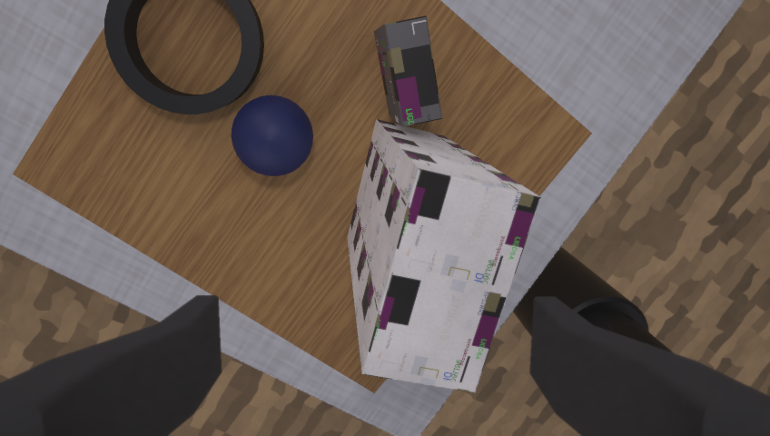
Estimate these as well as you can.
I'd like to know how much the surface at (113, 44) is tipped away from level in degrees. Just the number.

0

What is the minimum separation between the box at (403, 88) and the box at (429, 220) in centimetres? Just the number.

0.5

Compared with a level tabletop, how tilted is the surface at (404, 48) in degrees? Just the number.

0

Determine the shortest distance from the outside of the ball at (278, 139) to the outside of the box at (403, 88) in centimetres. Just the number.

5.8

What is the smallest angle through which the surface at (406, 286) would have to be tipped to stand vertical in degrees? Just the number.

90

